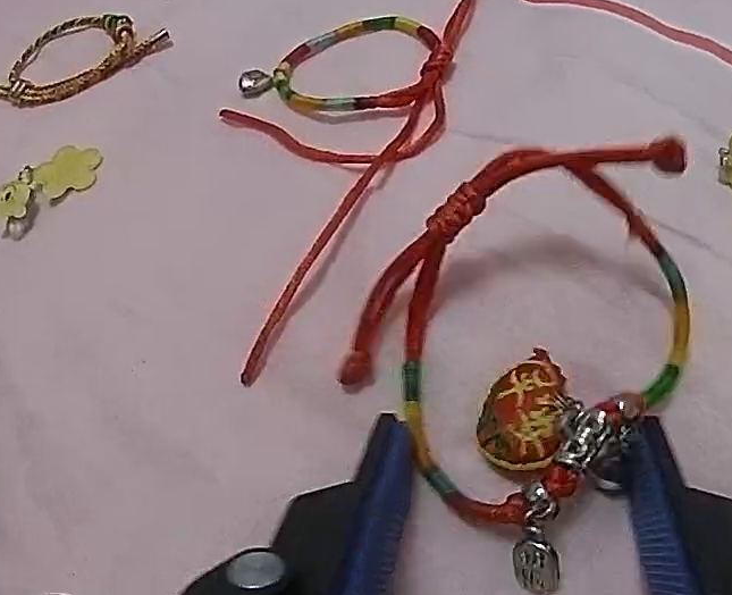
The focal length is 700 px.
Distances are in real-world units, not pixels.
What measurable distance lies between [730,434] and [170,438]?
10.4cm

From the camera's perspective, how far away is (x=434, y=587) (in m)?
0.105

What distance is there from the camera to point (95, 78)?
214mm

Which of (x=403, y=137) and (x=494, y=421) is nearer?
(x=494, y=421)

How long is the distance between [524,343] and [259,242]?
64mm

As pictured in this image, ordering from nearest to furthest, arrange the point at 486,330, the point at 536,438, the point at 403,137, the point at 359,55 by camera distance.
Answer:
the point at 536,438 < the point at 486,330 < the point at 403,137 < the point at 359,55

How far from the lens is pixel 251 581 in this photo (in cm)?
8.1

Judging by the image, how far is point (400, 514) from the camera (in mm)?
108

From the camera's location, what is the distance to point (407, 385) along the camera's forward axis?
12.5 cm

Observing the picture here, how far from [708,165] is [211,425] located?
0.394 ft

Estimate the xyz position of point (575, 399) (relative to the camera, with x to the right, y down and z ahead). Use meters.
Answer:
(0.036, 0.018, 0.115)

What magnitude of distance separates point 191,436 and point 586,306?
80mm

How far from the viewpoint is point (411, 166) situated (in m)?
0.159

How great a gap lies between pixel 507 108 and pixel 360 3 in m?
0.074

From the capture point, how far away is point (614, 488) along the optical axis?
0.106 meters

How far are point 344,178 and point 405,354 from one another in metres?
0.051

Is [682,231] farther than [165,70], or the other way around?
[165,70]

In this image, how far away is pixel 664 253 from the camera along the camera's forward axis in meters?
0.130

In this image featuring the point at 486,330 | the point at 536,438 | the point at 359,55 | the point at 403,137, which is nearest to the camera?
the point at 536,438

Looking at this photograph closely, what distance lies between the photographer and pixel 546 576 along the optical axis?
0.330 feet

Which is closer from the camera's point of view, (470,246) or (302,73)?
(470,246)

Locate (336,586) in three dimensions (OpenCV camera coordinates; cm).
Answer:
(-0.5, 3.6, 8.2)

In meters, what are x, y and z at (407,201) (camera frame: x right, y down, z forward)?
(0.009, -0.021, 0.153)
